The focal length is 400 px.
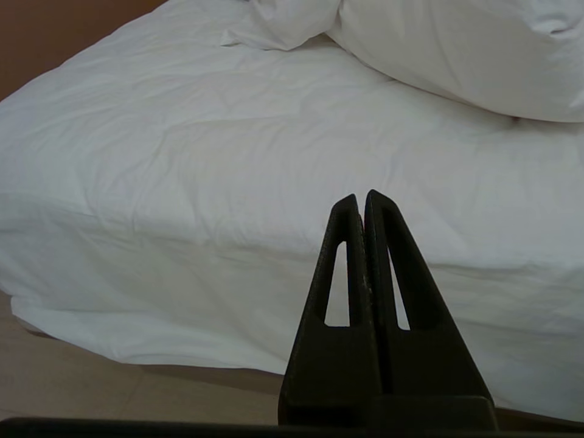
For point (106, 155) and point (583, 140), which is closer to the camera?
point (583, 140)

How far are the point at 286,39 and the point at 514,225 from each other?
49.5cm

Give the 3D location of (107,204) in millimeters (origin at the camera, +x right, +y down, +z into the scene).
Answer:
(-214, -17, 486)

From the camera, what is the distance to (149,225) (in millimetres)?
470

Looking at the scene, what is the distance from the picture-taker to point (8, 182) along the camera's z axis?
54.3 centimetres

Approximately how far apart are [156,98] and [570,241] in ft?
1.870

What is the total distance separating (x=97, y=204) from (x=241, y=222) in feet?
0.606

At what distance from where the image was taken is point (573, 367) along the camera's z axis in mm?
395

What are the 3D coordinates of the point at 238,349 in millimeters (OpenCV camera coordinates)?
(-73, 181, 554)

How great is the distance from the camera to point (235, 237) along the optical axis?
439mm

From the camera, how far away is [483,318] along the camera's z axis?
0.398 m

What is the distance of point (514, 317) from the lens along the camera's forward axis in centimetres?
38.6

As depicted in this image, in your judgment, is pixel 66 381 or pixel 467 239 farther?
pixel 66 381

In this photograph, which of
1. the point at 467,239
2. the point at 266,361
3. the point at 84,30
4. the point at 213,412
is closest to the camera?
the point at 467,239

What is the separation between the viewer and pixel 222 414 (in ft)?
2.708

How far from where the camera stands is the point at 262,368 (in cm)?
54.4

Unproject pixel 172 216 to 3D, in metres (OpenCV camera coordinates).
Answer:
(-0.133, -0.003, 0.459)

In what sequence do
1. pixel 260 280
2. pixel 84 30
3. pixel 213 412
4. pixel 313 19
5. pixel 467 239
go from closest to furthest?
1. pixel 467 239
2. pixel 260 280
3. pixel 313 19
4. pixel 213 412
5. pixel 84 30

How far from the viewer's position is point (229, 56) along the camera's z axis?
0.723 meters

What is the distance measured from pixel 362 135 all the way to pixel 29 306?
59.0 cm

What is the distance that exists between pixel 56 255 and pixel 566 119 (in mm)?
649
